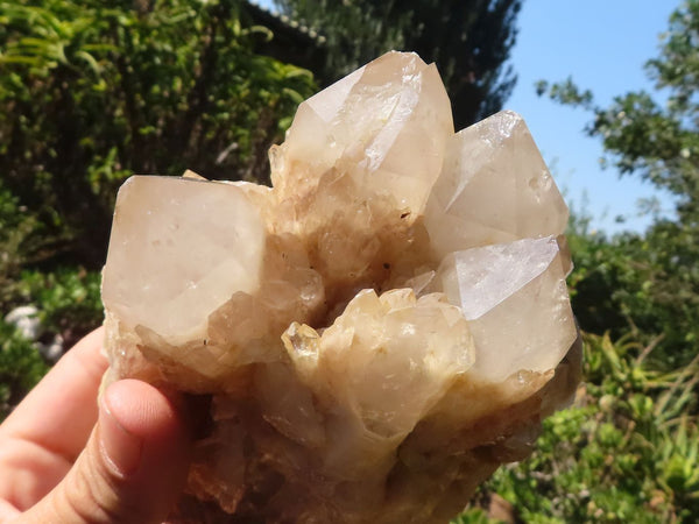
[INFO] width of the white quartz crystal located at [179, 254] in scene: 4.0 centimeters.
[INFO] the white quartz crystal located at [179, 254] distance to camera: 21.2 centimeters.
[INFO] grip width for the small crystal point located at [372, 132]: 3.5 centimeters.
